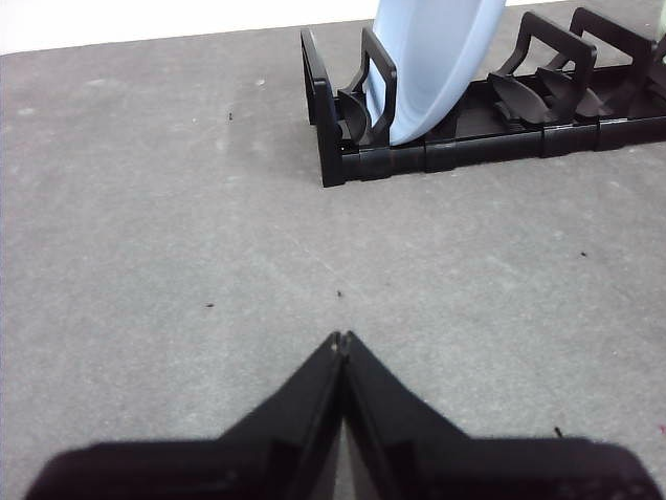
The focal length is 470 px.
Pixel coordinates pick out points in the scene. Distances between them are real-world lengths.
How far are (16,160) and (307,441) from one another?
44.1 cm

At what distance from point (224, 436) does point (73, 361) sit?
20.2cm

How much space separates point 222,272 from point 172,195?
0.102 meters

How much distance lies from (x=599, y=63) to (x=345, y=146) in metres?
0.332

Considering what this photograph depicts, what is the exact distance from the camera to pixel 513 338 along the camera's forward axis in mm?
236

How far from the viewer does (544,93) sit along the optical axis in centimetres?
42.0

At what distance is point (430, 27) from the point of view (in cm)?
37.3

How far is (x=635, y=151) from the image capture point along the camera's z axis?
14.23 inches

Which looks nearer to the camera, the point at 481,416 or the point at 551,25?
the point at 481,416

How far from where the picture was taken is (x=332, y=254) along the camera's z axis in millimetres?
295

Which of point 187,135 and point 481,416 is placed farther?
point 187,135

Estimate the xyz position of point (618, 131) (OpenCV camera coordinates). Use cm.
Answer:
(21.7, -9.0, 35.9)

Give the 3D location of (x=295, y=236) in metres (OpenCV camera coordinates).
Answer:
(-0.024, -0.009, 0.311)

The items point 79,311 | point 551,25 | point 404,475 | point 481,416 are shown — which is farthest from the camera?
point 551,25

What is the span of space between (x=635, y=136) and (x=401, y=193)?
0.626 ft

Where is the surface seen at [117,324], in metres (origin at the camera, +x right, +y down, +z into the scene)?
(-0.117, 0.041, 0.262)

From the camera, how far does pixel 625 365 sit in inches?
8.66

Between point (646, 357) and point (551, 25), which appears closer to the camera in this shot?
point (646, 357)

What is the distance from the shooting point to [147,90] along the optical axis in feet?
1.705

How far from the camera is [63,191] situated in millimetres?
370

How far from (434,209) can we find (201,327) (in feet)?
0.556

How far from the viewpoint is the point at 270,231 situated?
0.317 m

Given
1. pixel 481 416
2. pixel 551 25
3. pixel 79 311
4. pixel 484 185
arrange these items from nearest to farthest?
pixel 481 416
pixel 79 311
pixel 484 185
pixel 551 25
